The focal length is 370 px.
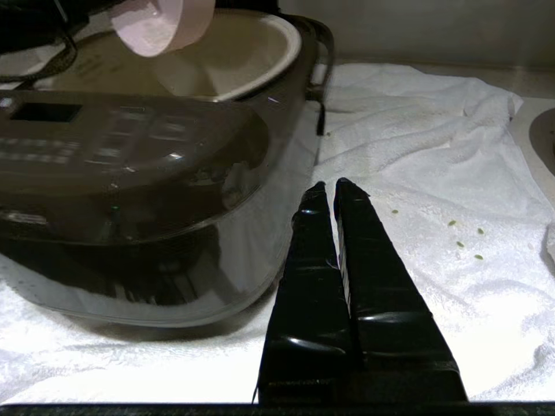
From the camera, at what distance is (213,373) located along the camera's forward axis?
12.56 inches

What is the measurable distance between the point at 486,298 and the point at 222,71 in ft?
1.244

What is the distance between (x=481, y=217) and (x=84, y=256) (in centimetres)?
39.1

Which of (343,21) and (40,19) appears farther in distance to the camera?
(343,21)

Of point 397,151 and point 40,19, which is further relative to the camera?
point 397,151

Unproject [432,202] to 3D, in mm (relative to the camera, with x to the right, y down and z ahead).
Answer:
(183, -6, 430)

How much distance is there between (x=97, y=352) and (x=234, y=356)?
12.2 centimetres

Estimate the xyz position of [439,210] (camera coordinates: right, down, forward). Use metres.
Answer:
(0.188, 0.002, 0.421)

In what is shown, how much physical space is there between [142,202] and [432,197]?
359 mm

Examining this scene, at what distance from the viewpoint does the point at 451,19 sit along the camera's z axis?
22.57 inches

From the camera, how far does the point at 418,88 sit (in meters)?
0.580

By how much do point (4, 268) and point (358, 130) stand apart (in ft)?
1.377

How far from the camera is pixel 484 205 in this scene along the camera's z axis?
0.421 metres

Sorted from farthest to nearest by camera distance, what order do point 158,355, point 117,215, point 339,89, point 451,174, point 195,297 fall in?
point 339,89
point 451,174
point 158,355
point 195,297
point 117,215

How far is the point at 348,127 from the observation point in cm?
52.8

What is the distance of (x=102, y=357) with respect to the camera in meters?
0.338

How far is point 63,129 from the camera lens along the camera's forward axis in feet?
0.634

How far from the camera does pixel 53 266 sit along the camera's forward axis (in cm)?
23.2

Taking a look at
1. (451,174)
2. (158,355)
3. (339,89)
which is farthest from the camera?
(339,89)

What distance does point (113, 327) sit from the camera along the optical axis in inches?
14.08

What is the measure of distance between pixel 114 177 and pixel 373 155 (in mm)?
377

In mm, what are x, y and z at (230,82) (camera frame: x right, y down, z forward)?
(-55, -149, 455)

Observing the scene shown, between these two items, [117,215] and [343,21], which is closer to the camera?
[117,215]
